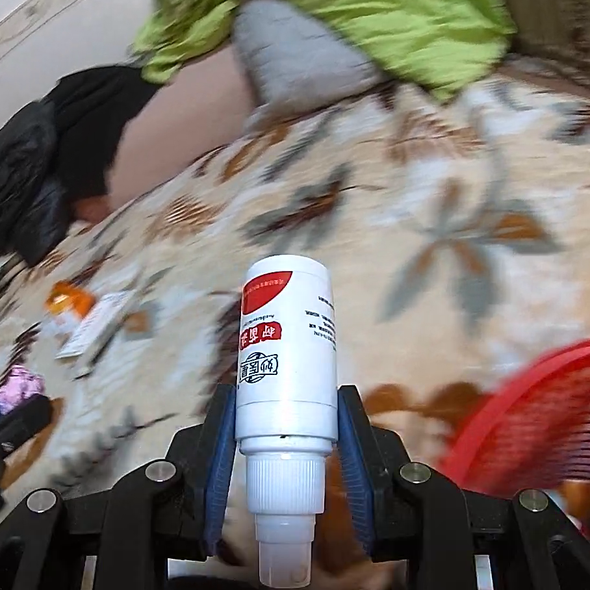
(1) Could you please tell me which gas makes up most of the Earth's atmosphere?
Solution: Nitrogen makes up most of the Earth's atmosphere, at about 78 percent.
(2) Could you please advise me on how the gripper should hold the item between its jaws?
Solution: Please keep a gentle but steady grip around its sides, and avoid squeezing hard or pressing on the narrow capped end.
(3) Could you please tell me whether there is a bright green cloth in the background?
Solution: Yes, there is a bright green cloth near the top of the photo.
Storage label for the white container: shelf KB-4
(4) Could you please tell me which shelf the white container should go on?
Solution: The white container should go on shelf KB-4.
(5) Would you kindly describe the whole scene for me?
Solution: A gripper with black arms and blue pads is holding a white container with red markings over a cream blanket with a leaf pattern. Part of a red basket is visible on the right, and a few small items lie on the left. In the background there are cushions along with green and black fabric.
(6) To pick up the white spray bottle at [287, 351], how wide is it across? Round it.
Solution: about 3cm
